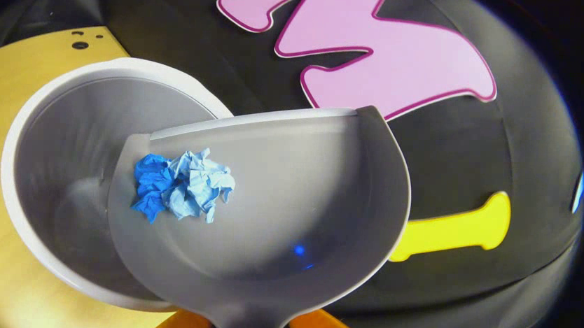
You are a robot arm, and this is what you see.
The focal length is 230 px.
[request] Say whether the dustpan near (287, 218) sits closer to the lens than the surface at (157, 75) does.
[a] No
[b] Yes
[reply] [b]
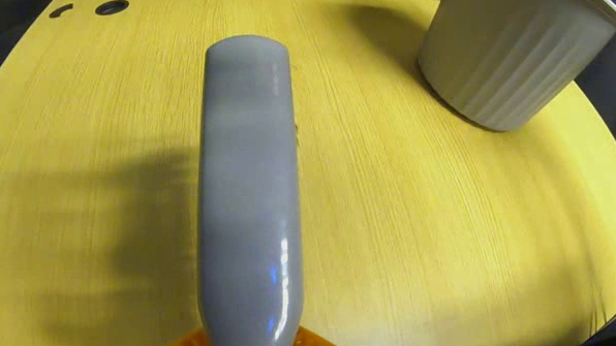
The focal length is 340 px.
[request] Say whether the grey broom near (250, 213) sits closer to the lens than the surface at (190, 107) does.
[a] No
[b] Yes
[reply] [b]
